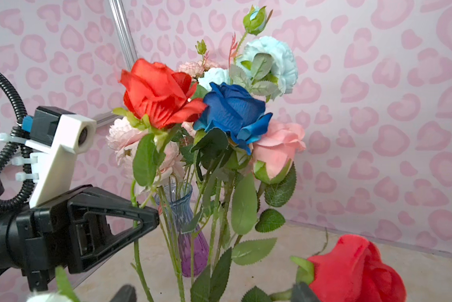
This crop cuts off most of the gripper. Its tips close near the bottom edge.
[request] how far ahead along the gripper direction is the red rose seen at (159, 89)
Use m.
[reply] 0.138 m
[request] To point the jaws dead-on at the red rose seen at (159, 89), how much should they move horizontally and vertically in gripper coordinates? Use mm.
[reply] 37 mm to the left, 32 mm up
